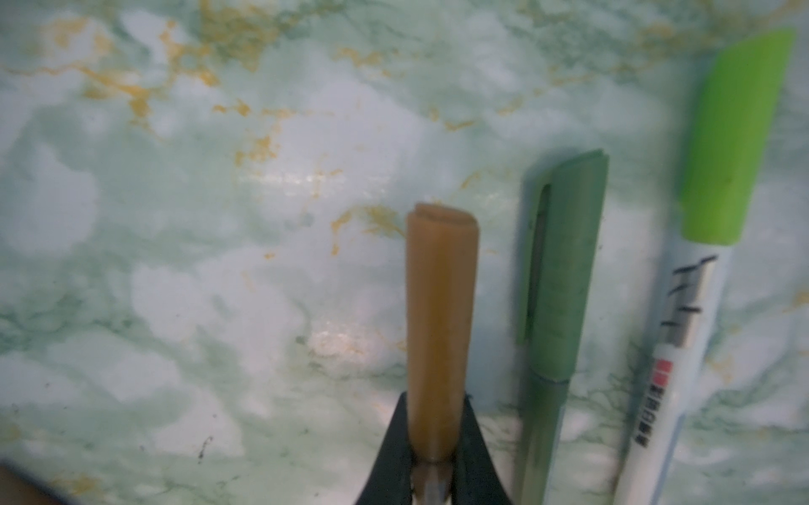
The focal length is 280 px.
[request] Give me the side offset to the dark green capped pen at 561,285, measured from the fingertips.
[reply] 0.036 m right.
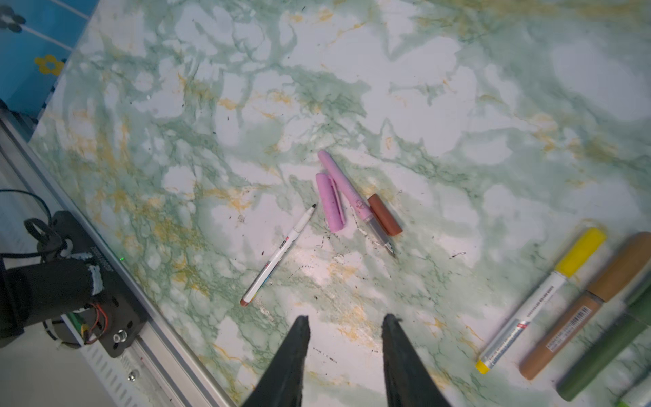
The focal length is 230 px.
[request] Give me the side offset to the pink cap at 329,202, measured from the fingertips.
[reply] 0.012 m left.
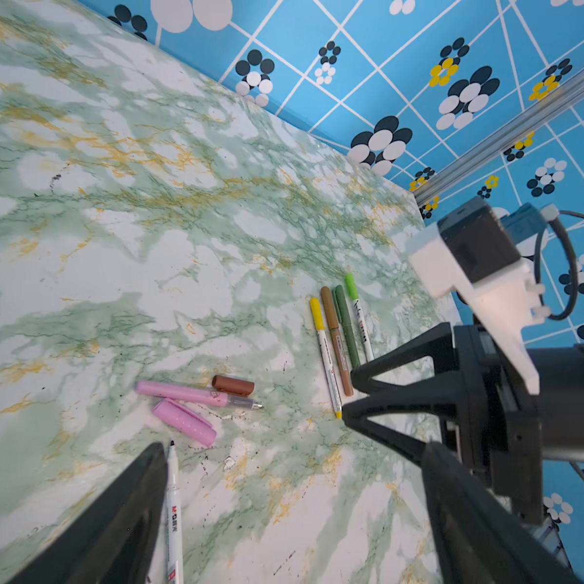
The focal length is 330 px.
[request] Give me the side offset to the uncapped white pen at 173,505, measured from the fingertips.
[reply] 0.089 m left.
